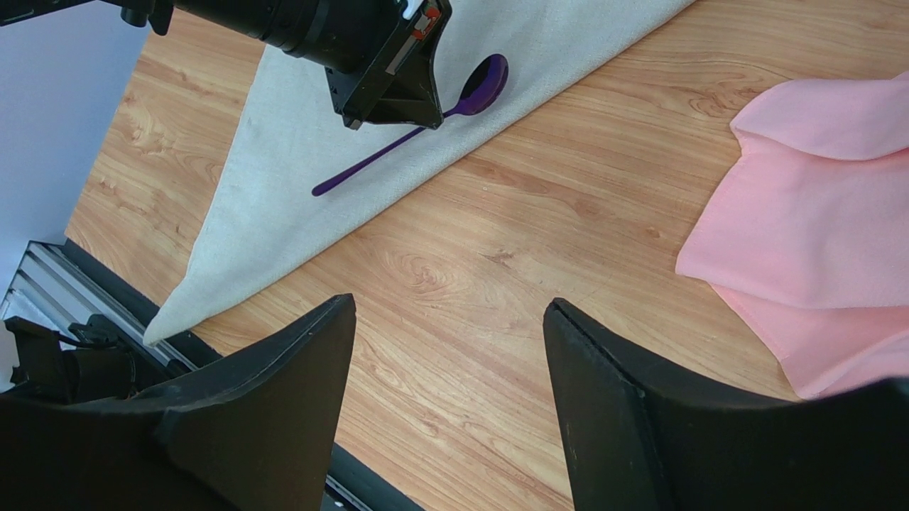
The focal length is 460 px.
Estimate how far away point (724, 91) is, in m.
0.315
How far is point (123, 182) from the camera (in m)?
0.585
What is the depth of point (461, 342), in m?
0.364
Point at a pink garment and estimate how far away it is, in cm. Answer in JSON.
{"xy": [822, 213], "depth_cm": 27.6}
